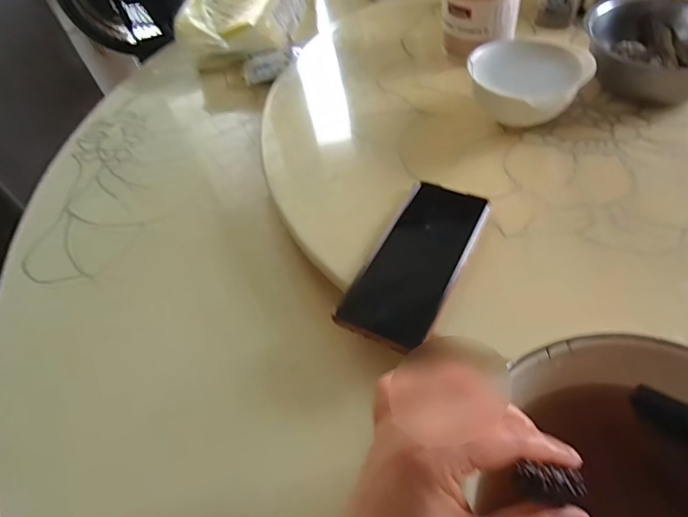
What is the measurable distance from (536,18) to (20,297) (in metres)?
0.660

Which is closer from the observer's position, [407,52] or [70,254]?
[70,254]

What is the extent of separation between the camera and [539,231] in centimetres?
37.3

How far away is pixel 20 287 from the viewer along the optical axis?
1.481 feet

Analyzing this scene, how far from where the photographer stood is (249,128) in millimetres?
575

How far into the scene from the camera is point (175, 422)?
0.392 metres

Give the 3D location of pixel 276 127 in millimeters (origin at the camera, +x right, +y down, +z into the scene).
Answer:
(-73, -148, 508)

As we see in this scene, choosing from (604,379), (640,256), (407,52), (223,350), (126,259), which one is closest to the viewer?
(604,379)

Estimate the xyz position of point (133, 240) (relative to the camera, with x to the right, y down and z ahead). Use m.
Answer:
(-0.217, -0.020, 0.493)

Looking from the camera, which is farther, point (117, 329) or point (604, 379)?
point (117, 329)

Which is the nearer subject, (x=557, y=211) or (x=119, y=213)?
(x=557, y=211)

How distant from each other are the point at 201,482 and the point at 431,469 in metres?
0.248

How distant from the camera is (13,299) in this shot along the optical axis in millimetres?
440

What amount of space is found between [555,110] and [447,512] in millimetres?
366

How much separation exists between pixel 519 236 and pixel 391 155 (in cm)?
15.8

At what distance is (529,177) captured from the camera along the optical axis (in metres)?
0.408

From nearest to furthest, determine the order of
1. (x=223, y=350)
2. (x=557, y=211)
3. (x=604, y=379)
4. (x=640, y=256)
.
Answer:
(x=604, y=379), (x=640, y=256), (x=557, y=211), (x=223, y=350)

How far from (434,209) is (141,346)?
0.956ft

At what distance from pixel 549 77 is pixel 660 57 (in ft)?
0.534

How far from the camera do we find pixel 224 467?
14.94 inches

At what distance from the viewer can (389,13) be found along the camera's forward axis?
24.59 inches

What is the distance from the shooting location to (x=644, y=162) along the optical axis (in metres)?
0.394

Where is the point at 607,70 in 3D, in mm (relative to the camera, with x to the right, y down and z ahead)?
(284, -202, 444)
